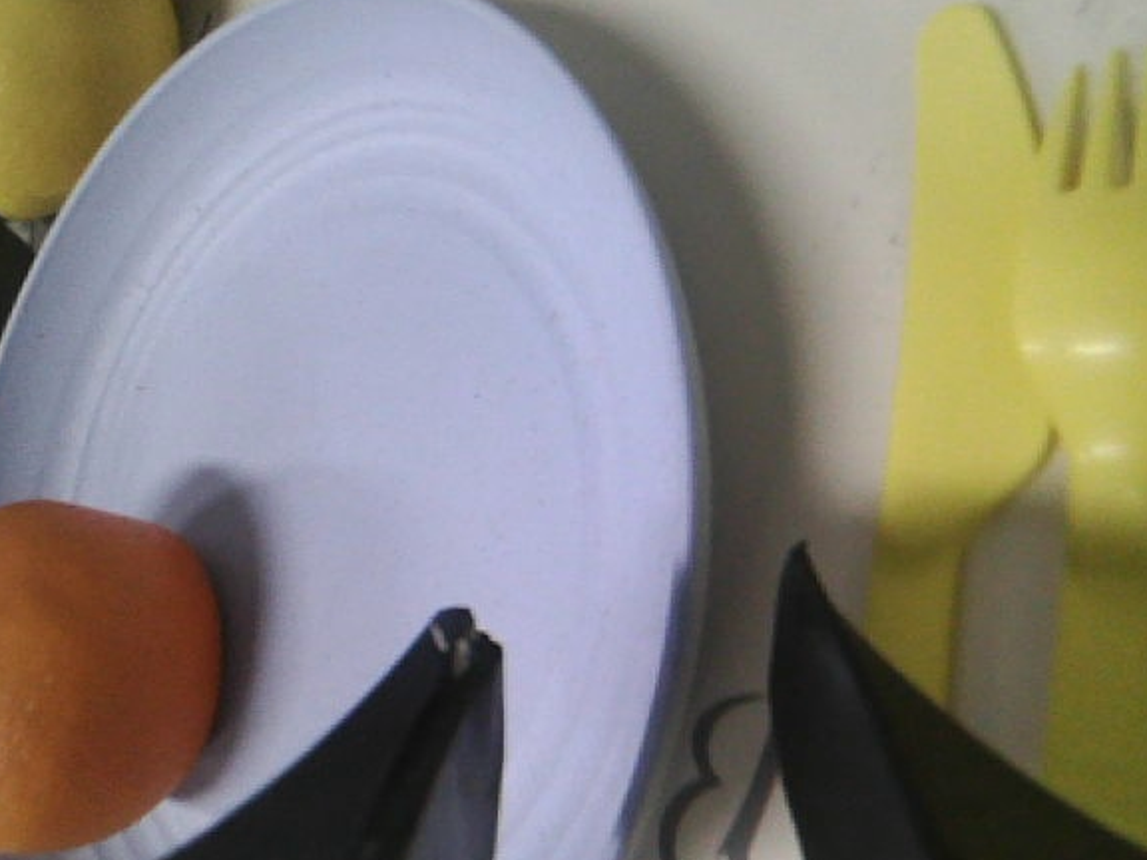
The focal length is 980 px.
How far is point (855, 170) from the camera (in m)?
0.16
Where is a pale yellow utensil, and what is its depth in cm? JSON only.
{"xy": [1128, 289], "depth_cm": 12.4}
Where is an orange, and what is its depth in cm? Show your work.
Location: (102, 655)
Edges: (100, 512), (100, 839)
Span in pixels = 839 - 512 = 327 px
Actual span ≈ 6.4 cm
Depth = focal length · actual span / span in pixels = 980 · 6.4 / 327 = 19.2 cm
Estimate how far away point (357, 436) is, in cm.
21.5
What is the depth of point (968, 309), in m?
0.14
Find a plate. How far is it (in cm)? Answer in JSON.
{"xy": [349, 329], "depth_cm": 22.3}
